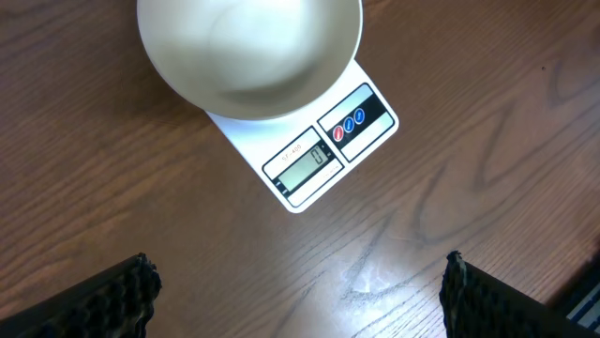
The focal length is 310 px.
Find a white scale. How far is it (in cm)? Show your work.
Location: (303, 148)
Endpoints: (251, 165), (364, 72)
Span in pixels = √((364 − 251)² + (165 − 72)²) = 146 px
True span ≈ 15.1 cm
Distance = focal length × true span ÷ span in pixels = 310 × 15.1 ÷ 146 = 32.1 cm
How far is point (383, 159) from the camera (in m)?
0.336
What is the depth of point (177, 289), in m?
0.309
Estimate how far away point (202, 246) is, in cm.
31.4
